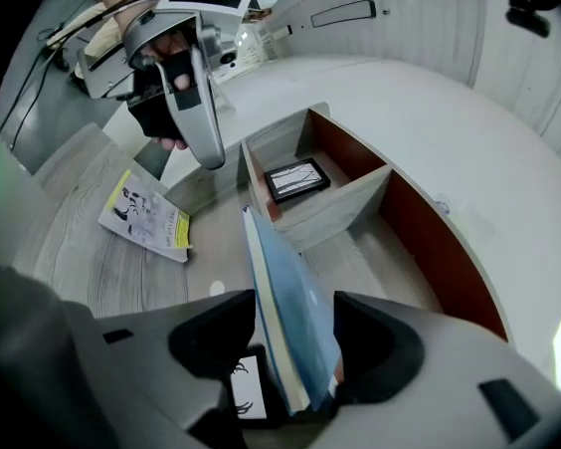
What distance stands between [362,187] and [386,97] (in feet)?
2.44

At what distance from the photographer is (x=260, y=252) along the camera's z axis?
4.05 inches

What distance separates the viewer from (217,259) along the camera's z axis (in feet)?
1.30

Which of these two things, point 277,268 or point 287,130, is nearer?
point 277,268

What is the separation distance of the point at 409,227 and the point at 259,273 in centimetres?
26.3

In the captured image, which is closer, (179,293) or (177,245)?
(179,293)

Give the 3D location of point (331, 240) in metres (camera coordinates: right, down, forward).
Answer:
(0.109, 0.035, 0.308)

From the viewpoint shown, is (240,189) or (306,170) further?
(240,189)

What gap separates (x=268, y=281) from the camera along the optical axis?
0.10 meters

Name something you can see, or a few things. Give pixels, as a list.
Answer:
- book (291,307)

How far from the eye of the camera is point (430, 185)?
0.869ft

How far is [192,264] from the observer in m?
0.42

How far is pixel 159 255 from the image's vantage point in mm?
353

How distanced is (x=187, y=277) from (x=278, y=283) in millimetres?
432

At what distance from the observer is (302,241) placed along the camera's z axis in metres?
0.28

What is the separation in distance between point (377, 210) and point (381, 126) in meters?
0.37

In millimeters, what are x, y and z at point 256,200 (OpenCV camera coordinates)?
(-70, -68, 425)

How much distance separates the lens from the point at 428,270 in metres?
0.19
